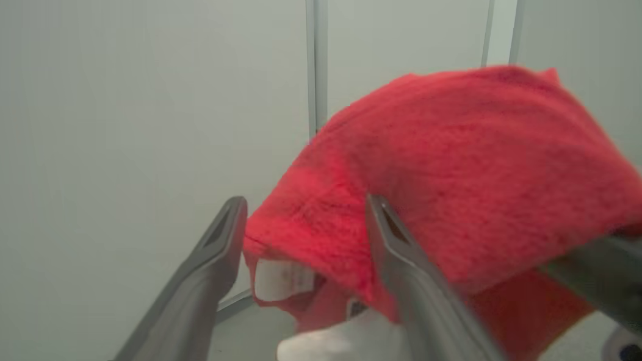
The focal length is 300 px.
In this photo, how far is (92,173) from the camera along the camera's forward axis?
0.510 m

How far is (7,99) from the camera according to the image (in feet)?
1.313

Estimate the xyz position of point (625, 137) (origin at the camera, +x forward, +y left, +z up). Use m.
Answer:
(0.969, -1.009, 0.141)

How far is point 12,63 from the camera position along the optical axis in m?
0.391

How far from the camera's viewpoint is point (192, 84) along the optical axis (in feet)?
1.929

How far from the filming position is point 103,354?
61.5 cm

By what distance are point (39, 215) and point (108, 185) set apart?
0.112 metres

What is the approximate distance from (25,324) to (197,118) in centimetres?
48.4

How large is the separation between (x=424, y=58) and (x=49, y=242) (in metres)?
1.259

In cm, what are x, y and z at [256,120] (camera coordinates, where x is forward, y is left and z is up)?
(72.1, 15.9, 14.7)

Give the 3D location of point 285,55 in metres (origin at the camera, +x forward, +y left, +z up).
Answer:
(0.727, 0.089, 0.313)

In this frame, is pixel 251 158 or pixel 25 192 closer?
pixel 25 192

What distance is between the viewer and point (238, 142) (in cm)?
70.4

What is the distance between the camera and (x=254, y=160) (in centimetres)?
75.3

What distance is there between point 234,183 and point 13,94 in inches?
16.89

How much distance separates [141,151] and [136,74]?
145mm

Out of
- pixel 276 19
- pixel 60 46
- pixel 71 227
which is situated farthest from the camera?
pixel 276 19

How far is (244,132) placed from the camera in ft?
2.325

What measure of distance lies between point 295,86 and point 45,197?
1.866 ft

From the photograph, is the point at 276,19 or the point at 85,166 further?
the point at 276,19

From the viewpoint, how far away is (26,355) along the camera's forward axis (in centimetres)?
51.4

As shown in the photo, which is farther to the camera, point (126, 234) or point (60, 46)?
point (126, 234)

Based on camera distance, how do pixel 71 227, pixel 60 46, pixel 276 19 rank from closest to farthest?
pixel 60 46, pixel 71 227, pixel 276 19
